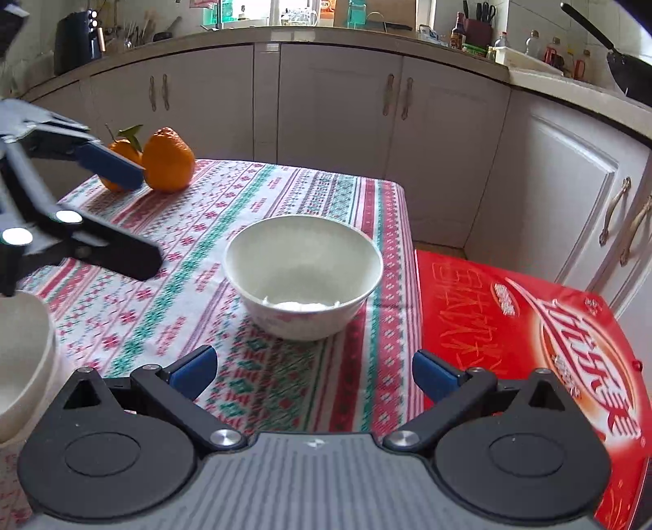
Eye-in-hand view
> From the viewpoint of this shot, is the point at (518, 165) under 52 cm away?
No.
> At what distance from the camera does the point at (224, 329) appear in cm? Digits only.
22.4
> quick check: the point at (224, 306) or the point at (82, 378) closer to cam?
point at (82, 378)
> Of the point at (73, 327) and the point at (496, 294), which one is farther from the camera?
point at (496, 294)
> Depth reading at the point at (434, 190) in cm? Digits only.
99.5
